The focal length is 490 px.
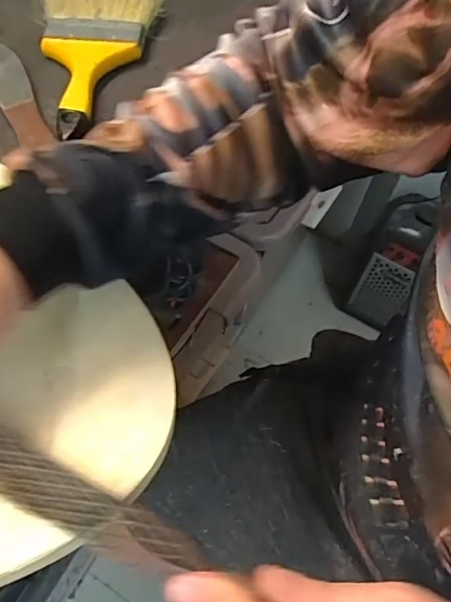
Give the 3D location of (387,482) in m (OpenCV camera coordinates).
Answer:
(0.118, 0.134, 0.355)

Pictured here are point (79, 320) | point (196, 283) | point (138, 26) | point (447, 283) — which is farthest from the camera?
point (196, 283)

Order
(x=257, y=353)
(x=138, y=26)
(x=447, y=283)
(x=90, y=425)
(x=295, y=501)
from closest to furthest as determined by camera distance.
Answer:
(x=447, y=283) → (x=90, y=425) → (x=295, y=501) → (x=138, y=26) → (x=257, y=353)

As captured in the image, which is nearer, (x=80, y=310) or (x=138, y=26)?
(x=80, y=310)

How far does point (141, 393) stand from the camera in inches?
11.65

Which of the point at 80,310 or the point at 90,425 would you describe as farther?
the point at 80,310

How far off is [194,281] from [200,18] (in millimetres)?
333

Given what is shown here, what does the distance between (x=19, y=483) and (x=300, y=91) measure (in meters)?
0.27

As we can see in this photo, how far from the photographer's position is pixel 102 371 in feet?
0.97

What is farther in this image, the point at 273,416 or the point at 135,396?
the point at 273,416

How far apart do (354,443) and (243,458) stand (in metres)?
0.12

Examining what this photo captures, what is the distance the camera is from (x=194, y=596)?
218 millimetres

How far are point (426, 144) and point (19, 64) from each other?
0.39 m

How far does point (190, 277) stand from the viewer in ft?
2.38

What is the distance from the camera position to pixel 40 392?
276 millimetres

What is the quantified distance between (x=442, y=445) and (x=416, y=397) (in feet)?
0.12

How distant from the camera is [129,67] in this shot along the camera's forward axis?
0.50 metres

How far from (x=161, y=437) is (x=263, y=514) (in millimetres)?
234

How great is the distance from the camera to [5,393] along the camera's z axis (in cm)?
27.0

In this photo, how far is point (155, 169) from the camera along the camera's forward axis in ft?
0.93

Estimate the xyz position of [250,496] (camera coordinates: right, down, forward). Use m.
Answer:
(0.023, 0.194, 0.468)

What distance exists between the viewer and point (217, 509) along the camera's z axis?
1.558 ft

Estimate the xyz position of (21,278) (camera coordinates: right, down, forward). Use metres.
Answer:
(-0.103, -0.010, 0.240)
